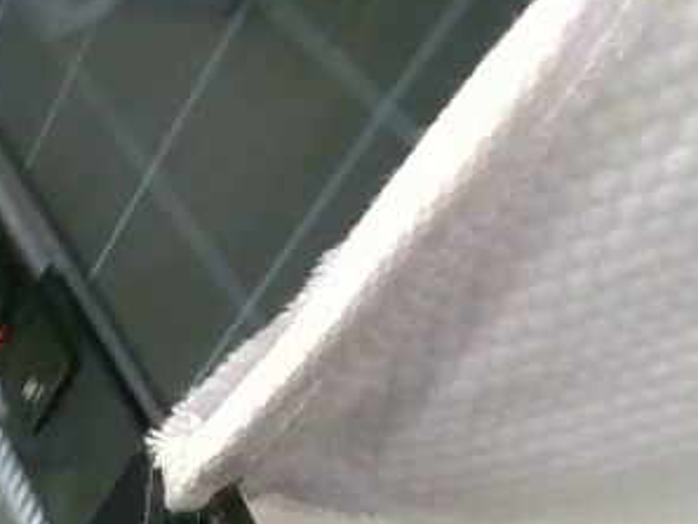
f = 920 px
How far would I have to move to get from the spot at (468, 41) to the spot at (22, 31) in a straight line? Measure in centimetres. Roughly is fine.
It's about 34 cm.

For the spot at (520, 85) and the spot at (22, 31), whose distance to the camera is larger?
That would be the spot at (22, 31).

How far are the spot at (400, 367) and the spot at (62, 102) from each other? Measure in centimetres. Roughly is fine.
The distance is about 48 cm.

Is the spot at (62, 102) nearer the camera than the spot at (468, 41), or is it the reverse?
Closer: the spot at (468, 41)

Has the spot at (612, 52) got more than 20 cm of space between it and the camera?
No

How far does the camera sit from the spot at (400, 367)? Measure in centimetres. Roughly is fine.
Around 11 cm.

